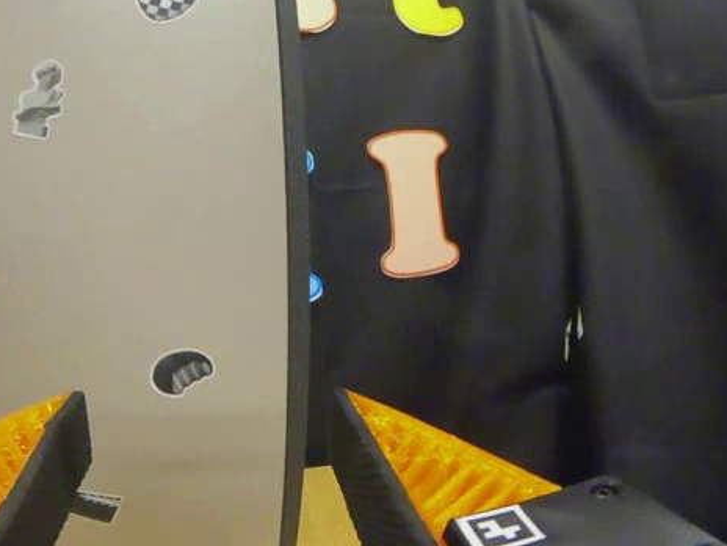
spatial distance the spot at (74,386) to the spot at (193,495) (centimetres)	14.8
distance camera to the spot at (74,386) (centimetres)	32.2
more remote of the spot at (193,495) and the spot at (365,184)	spot at (365,184)
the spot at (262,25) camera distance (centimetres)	31.9
